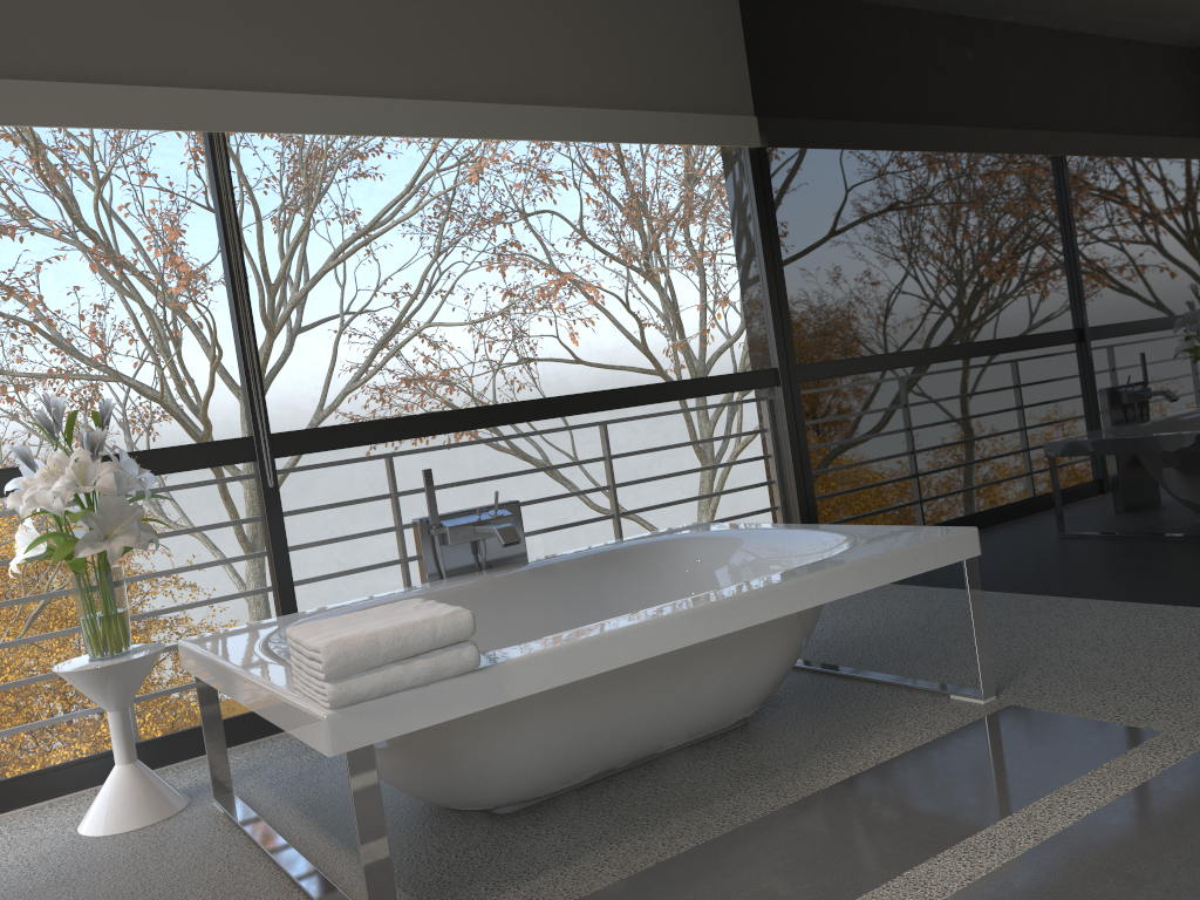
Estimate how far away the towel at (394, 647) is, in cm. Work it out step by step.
Edges: (291, 672), (475, 630)
Real size ~ 38.9 cm
Size in pixels = sqrt((475 - 291)**2 + (672 - 630)**2) = 189 px
Focal length ~ 1040 px
Depth = focal length * real size / size in pixels = 1040 * 38.9 / 189 = 214.1 cm
